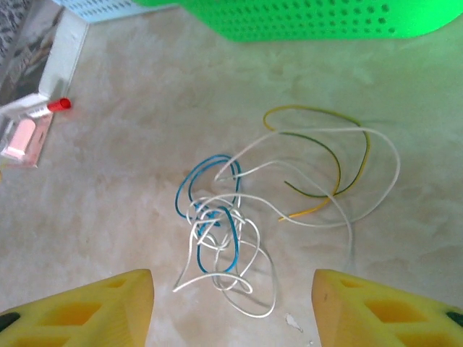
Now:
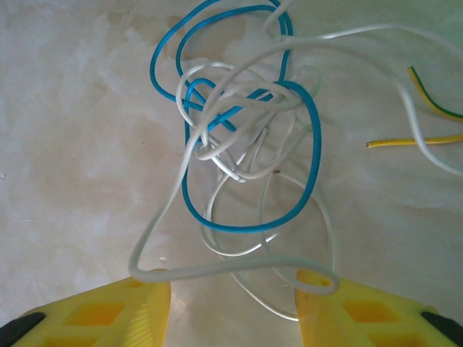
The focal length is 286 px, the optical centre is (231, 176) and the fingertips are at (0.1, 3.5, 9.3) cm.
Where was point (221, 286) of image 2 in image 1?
[226, 310]
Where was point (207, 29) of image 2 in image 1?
[202, 174]
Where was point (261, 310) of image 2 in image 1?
[248, 318]
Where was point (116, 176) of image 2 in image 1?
[168, 262]
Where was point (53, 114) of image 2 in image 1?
[133, 233]
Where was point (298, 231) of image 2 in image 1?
[258, 270]
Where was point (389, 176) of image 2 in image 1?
[293, 232]
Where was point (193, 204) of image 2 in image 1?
[204, 267]
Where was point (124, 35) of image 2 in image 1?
[163, 184]
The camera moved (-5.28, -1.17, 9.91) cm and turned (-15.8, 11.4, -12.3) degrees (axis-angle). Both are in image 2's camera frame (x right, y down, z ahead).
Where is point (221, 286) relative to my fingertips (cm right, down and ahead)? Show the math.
Match in image 1: (226, 310)
Lens distortion: small
Without the rotation = (226, 310) rotated by (15.8, -11.4, 12.3) degrees = (152, 216)
Parallax in y = 216 - 286 = -70 px
Pixels from centre = 216 - 176 = 40 px
Depth = (focal length * move down - pixels from centre * move ahead) / parallax = (286 * (-1.17) - 40 * 9.91) / (-70) = (-334.62 - 396.4) / (-70) = -731.02 / (-70) = 10.4 cm
Right of the camera = (x - centre x) * depth / focal length = (221 - 231) * 10.4 / 286 = -0.4 cm
Down from the camera = (y - centre y) * depth / focal length = (286 - 176) * 10.4 / 286 = 4.0 cm
From the fingertips = (right, down, depth) - fingertips = (-0.4, 4.0, 10.4) - (0.1, 3.5, 9.3) = (-0.5, 0.5, 1.1) cm
Is that point where the fingertips would close? maybe
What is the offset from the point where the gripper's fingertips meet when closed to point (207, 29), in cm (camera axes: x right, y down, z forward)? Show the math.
Match in image 1: (202, 174)
Lens distortion: small
Without the rotation = (202, 174) rotated by (15.8, -11.4, 12.3) degrees = (150, 78)
Parallax in x = 150 - 207 = -57 px
Pixels from centre = 150 - 231 = -81 px
Depth = (focal length * move right - pixels from centre * move ahead) / parallax = (286 * (-5.28) - (-81) * 9.91) / (-57) = (-1510.08 - (-802.71)) / (-57) = -707.37 / (-57) = 12.4 cm
Right of the camera = (x - centre x) * depth / focal length = (207 - 231) * 12.4 / 286 = -1.0 cm
Down from the camera = (y - centre y) * depth / focal length = (29 - 176) * 12.4 / 286 = -6.4 cm
From the fingertips = (right, down, depth) - fingertips = (-1.0, -6.4, 12.4) - (0.1, 3.5, 9.3) = (-1.1, -9.9, 3.1) cm
Is that point where the fingertips would close? no
